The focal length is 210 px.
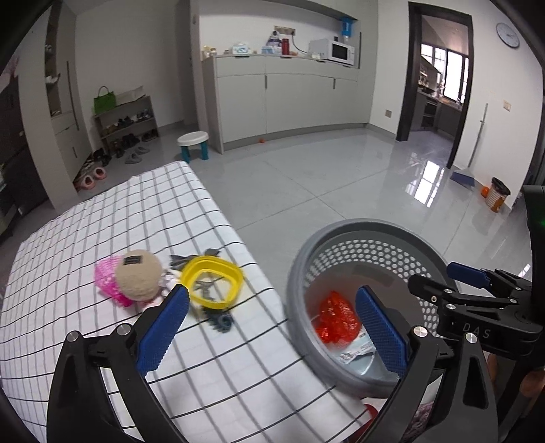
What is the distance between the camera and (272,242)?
921 millimetres

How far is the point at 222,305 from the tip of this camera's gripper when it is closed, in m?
0.11

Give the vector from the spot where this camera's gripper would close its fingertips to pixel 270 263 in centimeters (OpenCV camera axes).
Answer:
(-0.9, 10.7, 71.0)

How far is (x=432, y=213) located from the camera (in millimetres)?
1073

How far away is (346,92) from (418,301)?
237.9 centimetres

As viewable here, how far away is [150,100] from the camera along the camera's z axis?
1.95m

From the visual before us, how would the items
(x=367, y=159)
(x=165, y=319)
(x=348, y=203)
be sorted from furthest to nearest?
(x=367, y=159) → (x=348, y=203) → (x=165, y=319)

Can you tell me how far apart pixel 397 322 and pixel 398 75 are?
2863 millimetres

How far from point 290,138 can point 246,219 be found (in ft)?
4.05

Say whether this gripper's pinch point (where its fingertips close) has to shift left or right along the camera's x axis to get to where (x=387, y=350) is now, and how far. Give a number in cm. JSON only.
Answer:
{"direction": "right", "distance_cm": 4.9}

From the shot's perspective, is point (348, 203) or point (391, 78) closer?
point (348, 203)

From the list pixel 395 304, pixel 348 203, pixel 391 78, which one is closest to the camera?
pixel 395 304

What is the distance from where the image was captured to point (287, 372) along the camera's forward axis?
0.17 m

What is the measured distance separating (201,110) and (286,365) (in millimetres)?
2081

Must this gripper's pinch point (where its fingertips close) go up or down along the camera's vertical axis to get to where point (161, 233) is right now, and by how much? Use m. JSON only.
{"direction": "up", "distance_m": 0.025}

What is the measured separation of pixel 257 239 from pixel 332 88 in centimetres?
185.0

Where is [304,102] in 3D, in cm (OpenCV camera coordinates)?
(30.0, -120.1, 172.4)

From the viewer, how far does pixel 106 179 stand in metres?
1.49

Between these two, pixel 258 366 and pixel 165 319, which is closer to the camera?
pixel 165 319

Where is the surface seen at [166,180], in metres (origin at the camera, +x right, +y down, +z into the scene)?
(-0.264, -0.119, 0.463)

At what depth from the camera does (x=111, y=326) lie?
0.640ft

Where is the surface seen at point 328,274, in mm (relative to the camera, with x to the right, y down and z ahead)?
(99, 82, 357)

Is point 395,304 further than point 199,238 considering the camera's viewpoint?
Yes

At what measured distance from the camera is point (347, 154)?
1659 mm

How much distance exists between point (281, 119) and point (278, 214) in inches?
44.91

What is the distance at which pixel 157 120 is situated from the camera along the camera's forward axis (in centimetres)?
230.1

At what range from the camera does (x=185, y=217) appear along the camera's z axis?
35.6cm
